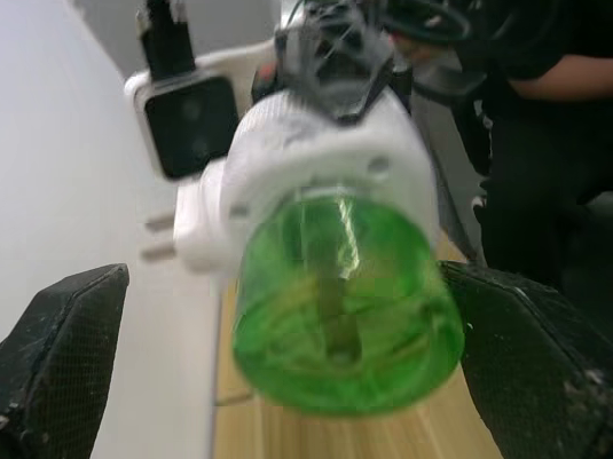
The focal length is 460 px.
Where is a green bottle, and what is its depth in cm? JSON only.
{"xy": [350, 330], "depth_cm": 7.9}
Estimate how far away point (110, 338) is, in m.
0.09
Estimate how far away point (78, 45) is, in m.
0.57
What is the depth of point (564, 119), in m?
0.89
